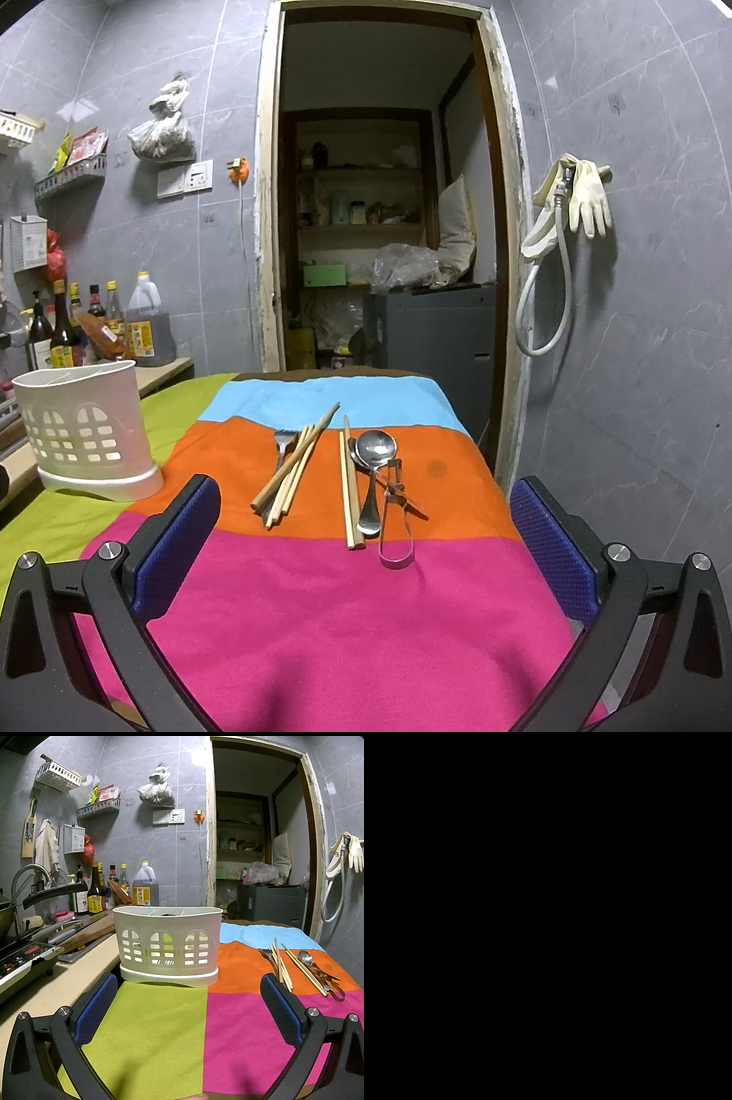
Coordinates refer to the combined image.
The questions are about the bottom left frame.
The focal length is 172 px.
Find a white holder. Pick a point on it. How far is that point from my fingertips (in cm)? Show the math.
Where the fingertips would meet: at (186, 970), depth ≈ 13.1 cm
White holder: at (168, 945), depth ≈ 26.4 cm
Forward = object depth − fingertip depth = 26.4 − 13.1 = 13.3 cm
Right of the fingertips ≈ -2.9 cm
Down from the fingertips ≈ -0.4 cm
Total distance = √(forward² + right² + down²) = √(13.3² + (-2.9)² + (-0.4)²) = 13.6 cm
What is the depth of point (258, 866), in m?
1.355
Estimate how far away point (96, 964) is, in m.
0.326
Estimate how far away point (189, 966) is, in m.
0.277
